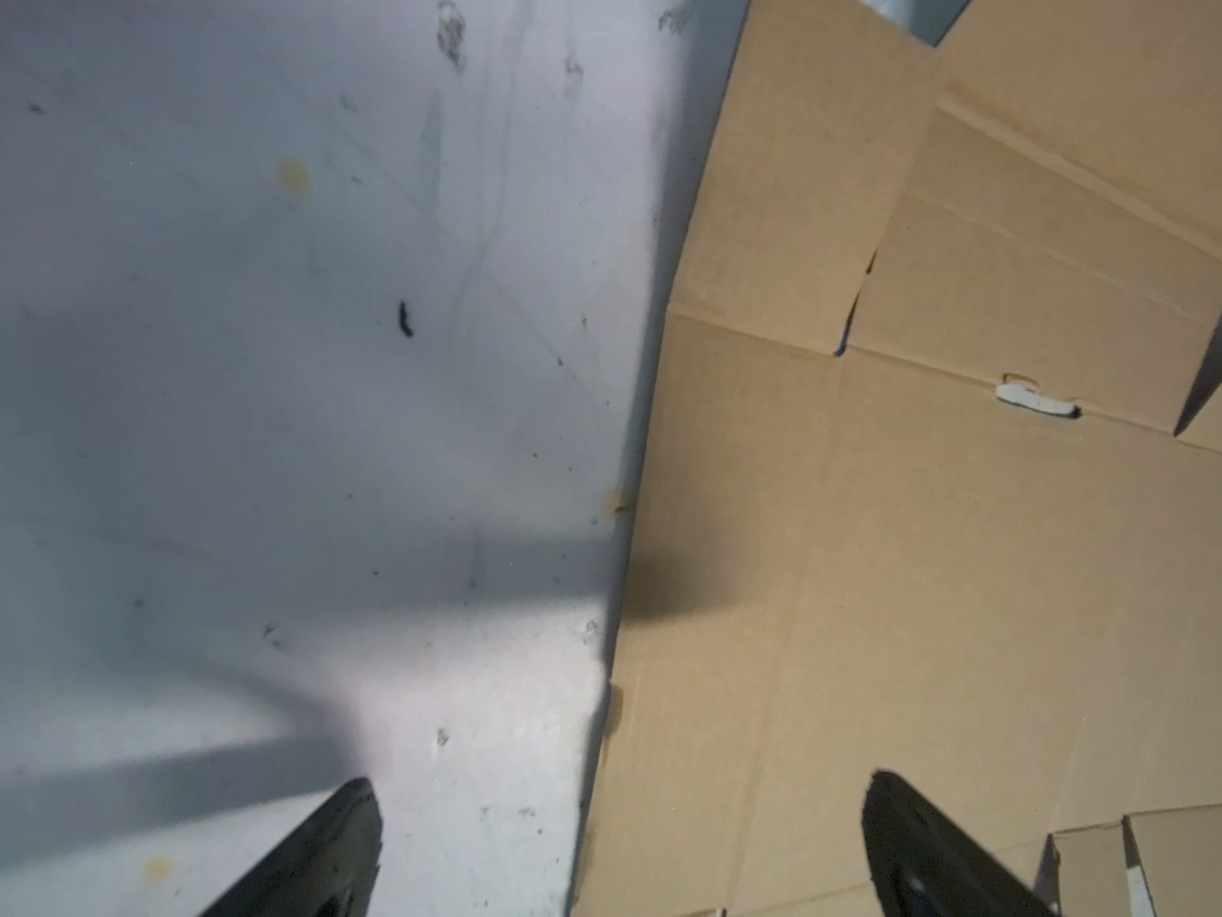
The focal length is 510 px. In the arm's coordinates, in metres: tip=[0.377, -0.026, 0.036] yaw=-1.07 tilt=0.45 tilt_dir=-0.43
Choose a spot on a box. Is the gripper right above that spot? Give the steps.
Box: pixel (1042, 613)
Where the gripper would land: (572, 718)
Offset right in the image ≈ 0.162 m
Offset up in the image ≈ 0.000 m
Image right, in the arm's axes = (cos(yaw), sin(yaw)) = (cos(-1.07), sin(-1.07)) = (0.480, -0.877)
Image up, in the arm's axes = (-sin(yaw), cos(yaw)) = (0.877, 0.480)
Move = offset right × image right + offset up × image up = 0.162 × (0.480, -0.877) + 0.000 × (0.877, 0.480) = (0.078, -0.142) m
Goal = tip + move = (0.377, -0.026) + (0.078, -0.142) = (0.455, -0.168) m
Length of the move = √(0.078² + (-0.142)²) = 0.162 m
Lined up (within 0.02 m)? 0.162 ≥ 0.02, so no
